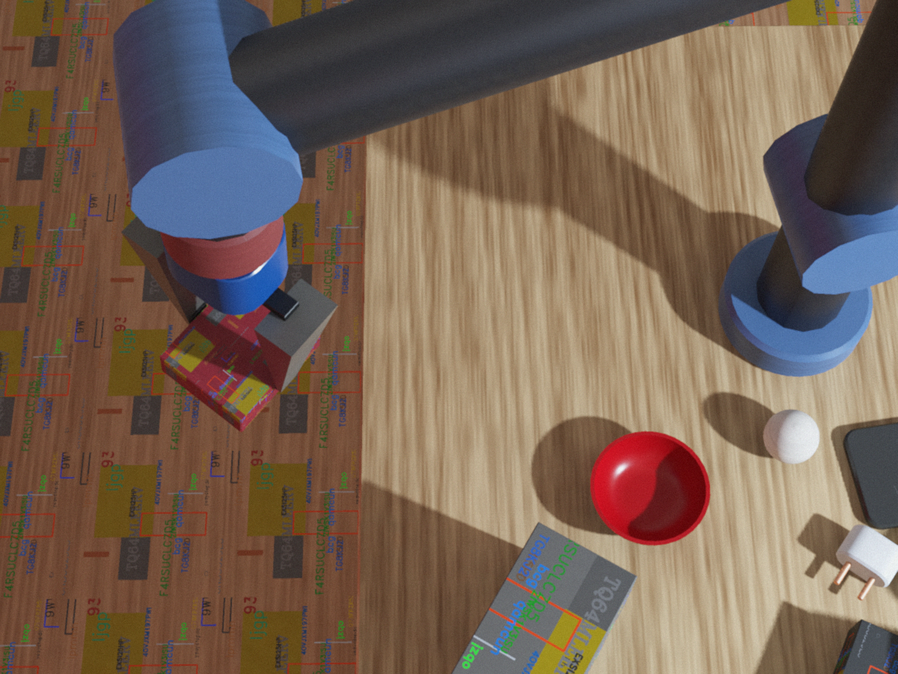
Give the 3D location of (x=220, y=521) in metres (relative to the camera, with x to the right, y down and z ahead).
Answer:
(-0.270, 0.218, 1.699)

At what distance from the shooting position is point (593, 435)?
107.3 centimetres

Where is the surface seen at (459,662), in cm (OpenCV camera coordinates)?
(0.7, 21.0, 92.9)

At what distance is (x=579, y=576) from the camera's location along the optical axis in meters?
0.95

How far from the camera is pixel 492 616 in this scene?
37.07 inches

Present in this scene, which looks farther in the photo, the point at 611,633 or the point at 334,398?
the point at 334,398

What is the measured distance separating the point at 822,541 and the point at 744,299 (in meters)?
0.19

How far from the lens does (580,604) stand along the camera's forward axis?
94.5 cm

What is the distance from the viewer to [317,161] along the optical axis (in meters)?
1.91

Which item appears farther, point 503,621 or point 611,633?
point 611,633

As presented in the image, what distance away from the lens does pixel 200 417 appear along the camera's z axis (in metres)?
1.75

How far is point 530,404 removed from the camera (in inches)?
42.67

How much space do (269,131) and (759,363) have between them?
1.708ft

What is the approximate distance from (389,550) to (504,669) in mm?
147

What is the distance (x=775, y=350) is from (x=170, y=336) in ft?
3.09

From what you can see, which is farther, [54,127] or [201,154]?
[54,127]

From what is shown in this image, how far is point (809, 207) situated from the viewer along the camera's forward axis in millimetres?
933
